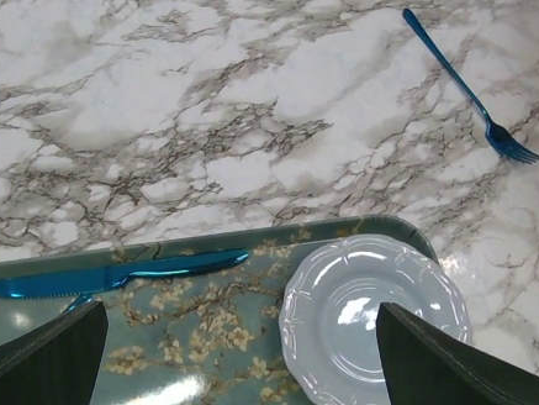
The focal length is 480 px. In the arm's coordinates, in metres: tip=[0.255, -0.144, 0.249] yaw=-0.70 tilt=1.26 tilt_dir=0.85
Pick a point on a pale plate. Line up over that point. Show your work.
Pale plate: pixel (341, 283)
Where the gripper would land: (229, 392)
Offset right in the picture ≈ 0.086 m
Offset up in the picture ≈ 0.083 m
Picture right, in the arm's axes = (cos(yaw), sin(yaw)) = (cos(-0.70), sin(-0.70)) = (0.765, -0.644)
Picture up, in the arm's axes = (-sin(yaw), cos(yaw)) = (0.644, 0.765)
Move = offset right × picture right + offset up × picture up = 0.086 × (0.765, -0.644) + 0.083 × (0.644, 0.765) = (0.119, 0.008) m
Goal = tip + move = (0.255, -0.144) + (0.119, 0.008) = (0.374, -0.136) m
Length of the move = √(0.119² + 0.008²) = 0.119 m
Already lined up (within 0.02 m)? 0.119 ≥ 0.02, so no
